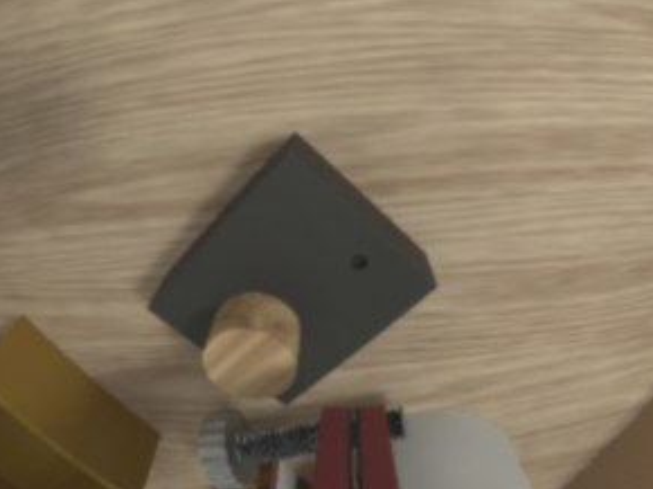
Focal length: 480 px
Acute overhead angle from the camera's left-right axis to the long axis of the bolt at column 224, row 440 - 15 deg
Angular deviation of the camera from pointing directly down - 27 deg
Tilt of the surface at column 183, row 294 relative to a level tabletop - 0 deg
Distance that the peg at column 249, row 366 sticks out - 2.0 centimetres
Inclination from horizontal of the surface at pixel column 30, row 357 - 90 deg
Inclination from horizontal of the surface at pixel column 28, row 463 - 0 deg
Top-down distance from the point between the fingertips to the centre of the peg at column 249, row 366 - 3.3 centimetres
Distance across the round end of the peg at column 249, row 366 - 3.0 centimetres
